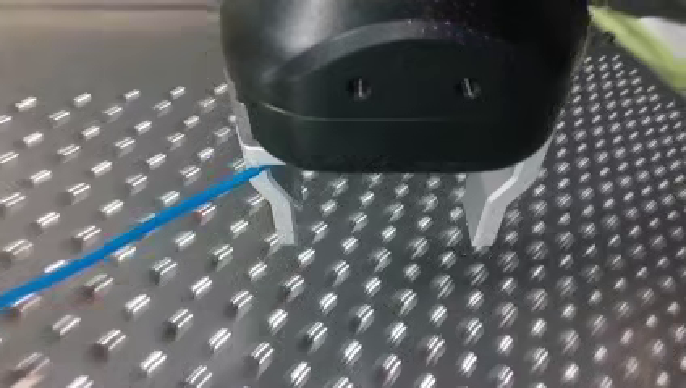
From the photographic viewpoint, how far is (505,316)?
7.87 inches

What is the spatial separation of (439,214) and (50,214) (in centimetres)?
15.5

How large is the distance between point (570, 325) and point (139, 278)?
0.557ft

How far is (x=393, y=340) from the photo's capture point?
0.582 ft

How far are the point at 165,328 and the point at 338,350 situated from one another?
57 millimetres

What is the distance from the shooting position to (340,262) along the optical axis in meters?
0.192

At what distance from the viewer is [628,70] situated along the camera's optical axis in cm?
39.9

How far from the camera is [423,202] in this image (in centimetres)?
22.8

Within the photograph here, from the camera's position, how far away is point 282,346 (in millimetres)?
163

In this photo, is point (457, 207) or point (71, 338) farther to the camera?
point (457, 207)

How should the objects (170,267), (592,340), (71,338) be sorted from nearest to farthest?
(71,338) < (170,267) < (592,340)

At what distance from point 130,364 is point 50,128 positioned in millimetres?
104

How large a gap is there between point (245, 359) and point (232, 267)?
0.035 meters

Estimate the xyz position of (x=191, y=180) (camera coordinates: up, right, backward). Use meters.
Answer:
(0.012, -0.063, -0.196)

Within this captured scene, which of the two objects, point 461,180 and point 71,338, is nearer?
point 71,338

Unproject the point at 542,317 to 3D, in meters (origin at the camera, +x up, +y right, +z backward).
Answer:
(-0.045, 0.081, -0.205)

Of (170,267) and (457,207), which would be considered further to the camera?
(457,207)

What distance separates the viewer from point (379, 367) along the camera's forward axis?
16.9 centimetres

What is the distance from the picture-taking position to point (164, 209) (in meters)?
0.184

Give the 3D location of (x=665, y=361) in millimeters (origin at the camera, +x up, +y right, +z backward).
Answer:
(-65, 136, -210)

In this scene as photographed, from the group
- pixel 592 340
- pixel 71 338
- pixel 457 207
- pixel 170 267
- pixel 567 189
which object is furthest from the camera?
pixel 567 189

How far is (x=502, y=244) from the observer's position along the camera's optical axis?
226 mm

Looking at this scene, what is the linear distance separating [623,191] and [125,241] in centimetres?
26.2
